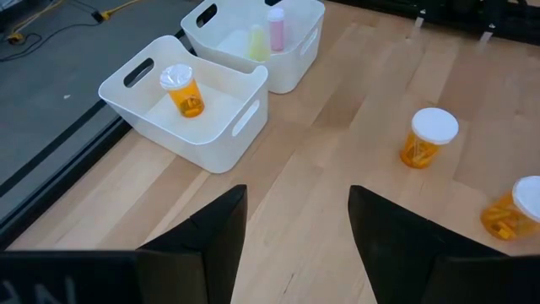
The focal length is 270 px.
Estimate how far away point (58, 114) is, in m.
1.781
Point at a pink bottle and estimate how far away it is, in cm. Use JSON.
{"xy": [276, 13], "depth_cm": 43.7}
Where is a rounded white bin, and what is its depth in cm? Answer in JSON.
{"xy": [229, 125], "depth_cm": 30.5}
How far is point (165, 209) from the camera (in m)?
0.341
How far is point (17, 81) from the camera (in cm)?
201.3
